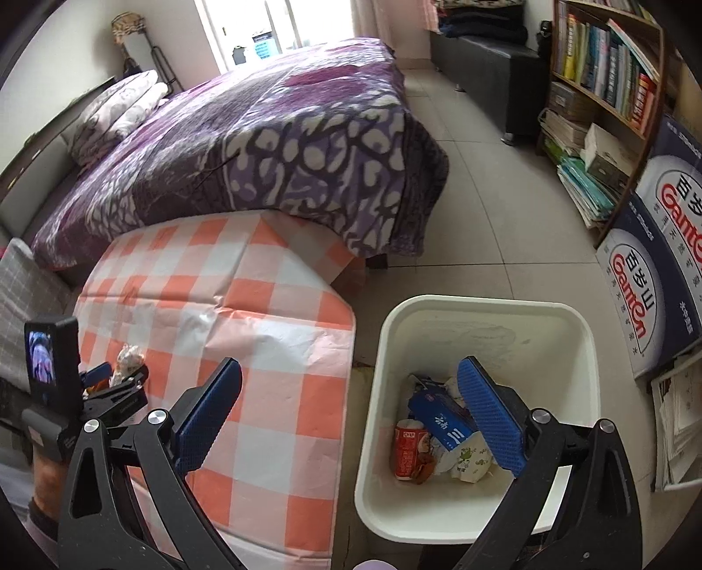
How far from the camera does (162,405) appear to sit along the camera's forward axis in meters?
0.228

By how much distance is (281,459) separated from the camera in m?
0.191

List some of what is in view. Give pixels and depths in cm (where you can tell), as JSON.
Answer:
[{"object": "red can", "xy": [410, 447], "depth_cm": 35.3}, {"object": "blue carton", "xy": [439, 421], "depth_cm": 33.2}, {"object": "tissue", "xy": [127, 358], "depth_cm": 23.8}, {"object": "bookshelf", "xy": [614, 79]}, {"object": "purple blanket", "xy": [285, 145], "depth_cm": 34.7}]

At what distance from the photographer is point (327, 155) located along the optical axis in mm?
342

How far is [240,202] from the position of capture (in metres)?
0.401

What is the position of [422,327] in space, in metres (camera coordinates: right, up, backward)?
(0.074, -0.042, -0.272)

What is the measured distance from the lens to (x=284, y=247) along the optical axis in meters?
0.344

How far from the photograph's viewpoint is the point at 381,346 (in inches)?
9.08

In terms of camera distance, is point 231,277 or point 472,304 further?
point 231,277

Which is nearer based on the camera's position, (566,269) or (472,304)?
(472,304)

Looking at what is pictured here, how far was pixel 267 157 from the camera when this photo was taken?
1.173ft

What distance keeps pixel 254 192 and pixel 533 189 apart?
2.632ft

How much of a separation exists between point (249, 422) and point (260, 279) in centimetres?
16.5

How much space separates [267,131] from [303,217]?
0.154 m

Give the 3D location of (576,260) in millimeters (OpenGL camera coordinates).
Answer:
(589, 69, -523)

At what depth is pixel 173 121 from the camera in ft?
2.059

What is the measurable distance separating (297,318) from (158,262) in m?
0.265

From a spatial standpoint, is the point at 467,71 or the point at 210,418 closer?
the point at 210,418
